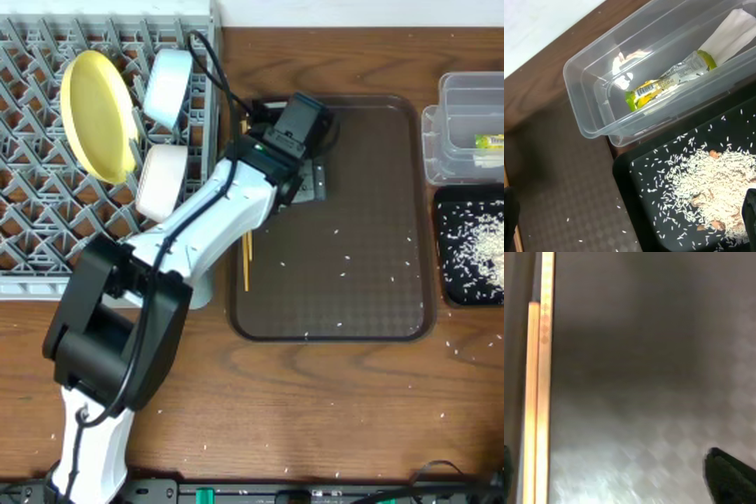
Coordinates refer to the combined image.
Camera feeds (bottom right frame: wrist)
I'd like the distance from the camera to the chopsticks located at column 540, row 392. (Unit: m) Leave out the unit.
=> 0.148
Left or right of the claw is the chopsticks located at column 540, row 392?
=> left
